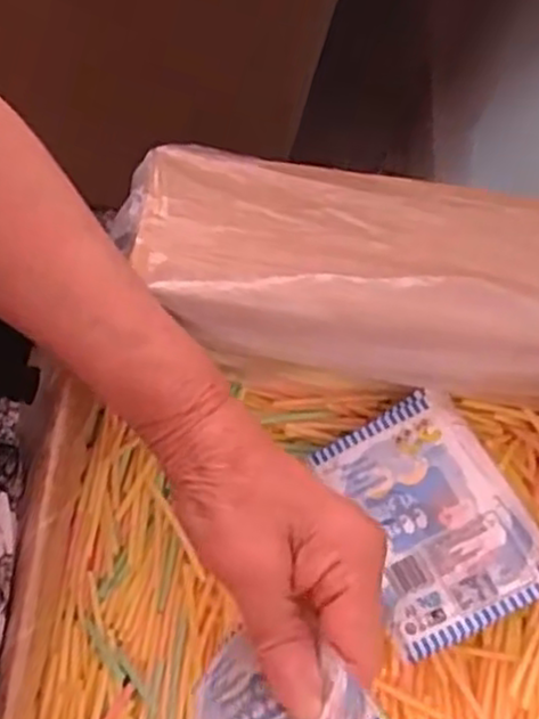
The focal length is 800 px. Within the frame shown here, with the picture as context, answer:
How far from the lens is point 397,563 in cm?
39.6

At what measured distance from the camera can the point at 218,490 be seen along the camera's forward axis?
11.92 inches

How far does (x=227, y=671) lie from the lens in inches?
13.02

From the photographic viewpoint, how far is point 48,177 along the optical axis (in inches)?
12.69

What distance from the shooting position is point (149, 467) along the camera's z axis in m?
0.402

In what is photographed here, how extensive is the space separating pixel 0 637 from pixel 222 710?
0.096 m

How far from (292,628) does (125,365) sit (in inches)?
4.63

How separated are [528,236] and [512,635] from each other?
0.198 meters

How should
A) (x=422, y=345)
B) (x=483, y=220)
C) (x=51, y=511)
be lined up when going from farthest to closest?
(x=483, y=220)
(x=422, y=345)
(x=51, y=511)

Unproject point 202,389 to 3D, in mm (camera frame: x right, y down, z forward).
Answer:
(-28, 12, 320)

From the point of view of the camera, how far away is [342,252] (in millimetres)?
395

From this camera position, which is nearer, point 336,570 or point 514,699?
point 336,570

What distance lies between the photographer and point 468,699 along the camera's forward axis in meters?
0.396

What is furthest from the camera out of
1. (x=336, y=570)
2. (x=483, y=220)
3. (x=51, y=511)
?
(x=483, y=220)

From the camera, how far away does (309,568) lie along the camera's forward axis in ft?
0.972

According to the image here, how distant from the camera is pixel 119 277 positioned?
0.329 meters

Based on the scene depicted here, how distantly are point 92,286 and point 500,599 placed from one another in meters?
0.233

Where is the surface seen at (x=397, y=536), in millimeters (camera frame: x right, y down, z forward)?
(59, 84, 397)

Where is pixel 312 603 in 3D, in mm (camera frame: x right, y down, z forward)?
(15, 92, 309)

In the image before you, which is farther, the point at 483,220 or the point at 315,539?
the point at 483,220

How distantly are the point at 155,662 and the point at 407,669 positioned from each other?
0.122m

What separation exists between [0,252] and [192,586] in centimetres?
18.7

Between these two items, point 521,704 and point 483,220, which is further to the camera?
point 483,220
